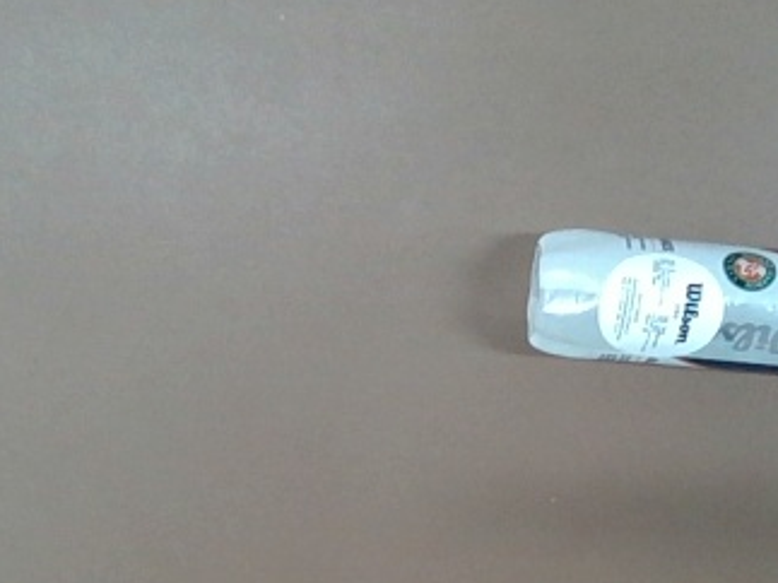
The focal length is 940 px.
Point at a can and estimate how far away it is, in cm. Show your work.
Pixel: (615, 297)
Opposite edges: (720, 367), (730, 247)
Size in pixels = sqrt((730 - 720)^2 + (367 - 247)^2) = 120 px
Actual size ≈ 6.8 cm
Distance = focal length * actual size / size in pixels = 940 * 6.8 / 120 = 53.3 cm
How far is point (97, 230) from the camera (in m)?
0.600
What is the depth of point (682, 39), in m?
0.562
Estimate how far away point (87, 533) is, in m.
0.645
